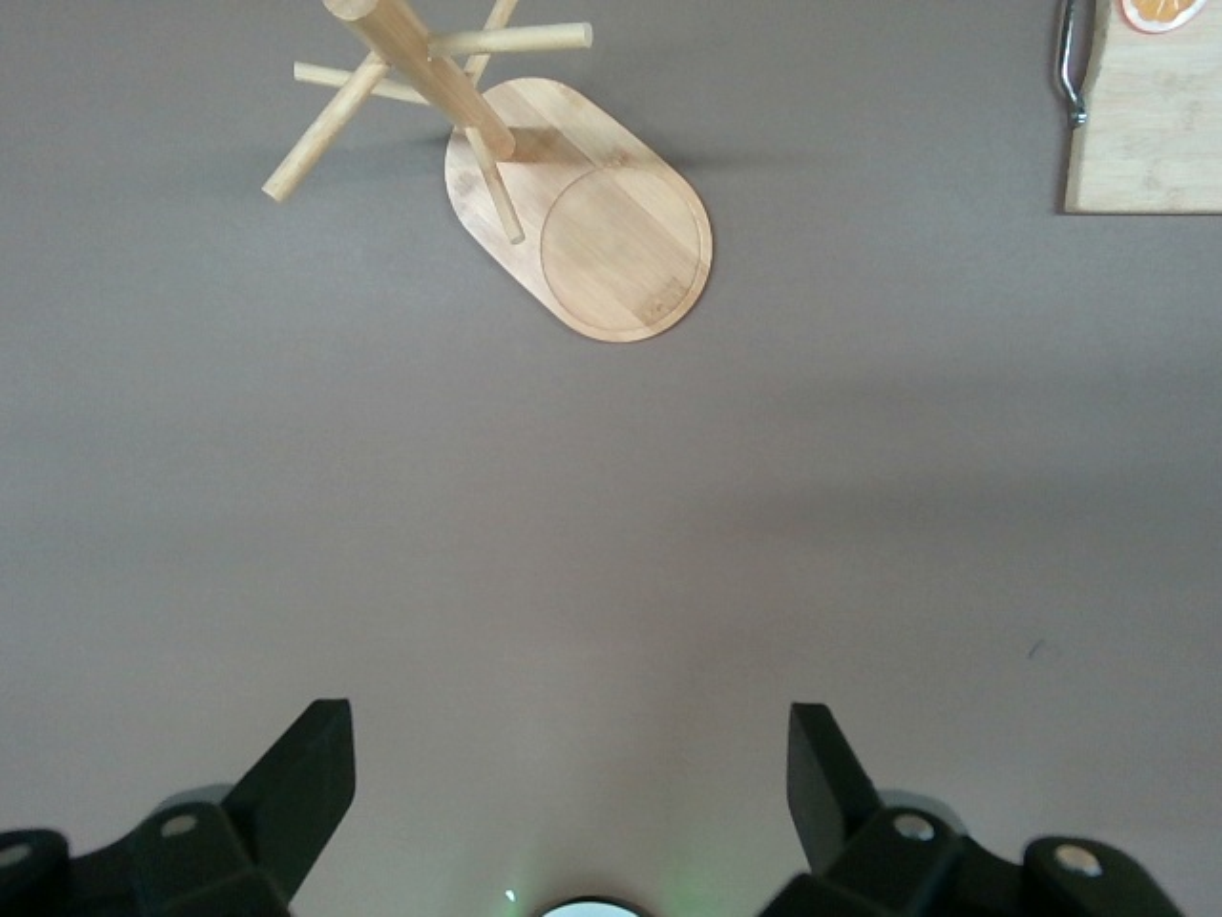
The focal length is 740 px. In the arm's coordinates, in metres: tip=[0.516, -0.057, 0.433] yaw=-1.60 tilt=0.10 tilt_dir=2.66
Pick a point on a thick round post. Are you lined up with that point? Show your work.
Thick round post: at (447, 85)
Going straight down, the gripper lands at: (627, 447)
Offset right in the picture ≈ -0.082 m
Offset up in the picture ≈ 0.219 m
Picture right, in the arm's axes = (cos(yaw), sin(yaw)) = (cos(-1.60), sin(-1.60)) = (-0.029, -1.000)
Picture up, in the arm's axes = (-sin(yaw), cos(yaw)) = (1.000, -0.029)
Move = offset right * picture right + offset up * picture up = -0.082 * (-0.029, -1.000) + 0.219 * (1.000, -0.029) = (0.221, 0.076) m
Target = tip + move = (0.516, -0.057) + (0.221, 0.076) = (0.737, 0.019) m
Distance to move = sqrt(0.221^2 + 0.076^2) = 0.234 m
Lined up (within 0.02 m)? 0.234 >= 0.02, so no
